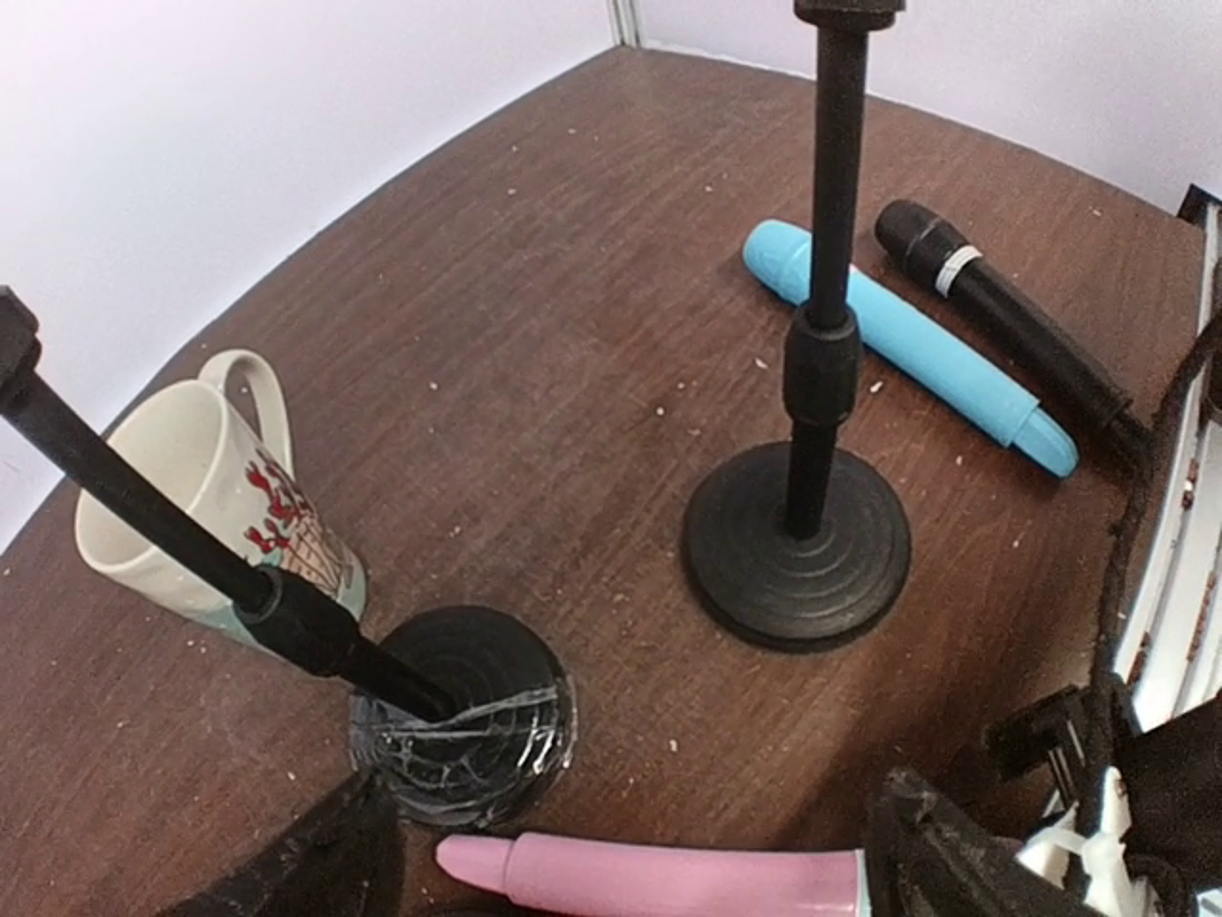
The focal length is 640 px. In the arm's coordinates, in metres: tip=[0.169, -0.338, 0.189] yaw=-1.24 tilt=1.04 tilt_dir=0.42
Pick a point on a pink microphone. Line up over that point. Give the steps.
Pink microphone: pixel (575, 877)
Going straight down, the gripper lands at: (691, 846)
Error right in the picture ≈ -0.043 m
Error up in the picture ≈ -0.013 m
Picture right, in the arm's axes = (cos(yaw), sin(yaw)) = (cos(-1.24), sin(-1.24)) = (0.325, -0.946)
Picture up, in the arm's axes = (-sin(yaw), cos(yaw)) = (0.946, 0.325)
Move = error right × picture right + error up × picture up = -0.043 × (0.325, -0.946) + (-0.013) × (0.946, 0.325) = (-0.026, 0.036) m
New position = tip + move = (0.169, -0.338) + (-0.026, 0.036) = (0.143, -0.302) m
Length of the move = √((-0.026)² + 0.036²) = 0.044 m
Lined up before moving (within 0.02 m)? 0.044 ≥ 0.02, so no
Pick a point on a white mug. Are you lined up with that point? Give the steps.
White mug: pixel (188, 440)
Going straight down, the gripper lands at: (691, 846)
Error right in the picture ≈ -0.219 m
Error up in the picture ≈ 0.147 m
Picture right, in the arm's axes = (cos(yaw), sin(yaw)) = (cos(-1.24), sin(-1.24)) = (0.325, -0.946)
Picture up, in the arm's axes = (-sin(yaw), cos(yaw)) = (0.946, 0.325)
Move = error right × picture right + error up × picture up = -0.219 × (0.325, -0.946) + 0.147 × (0.946, 0.325) = (0.068, 0.255) m
New position = tip + move = (0.169, -0.338) + (0.068, 0.255) = (0.237, -0.083) m
Length of the move = √(0.068² + 0.255²) = 0.264 m
Lined up (within 0.02 m)? 0.264 ≥ 0.02, so no
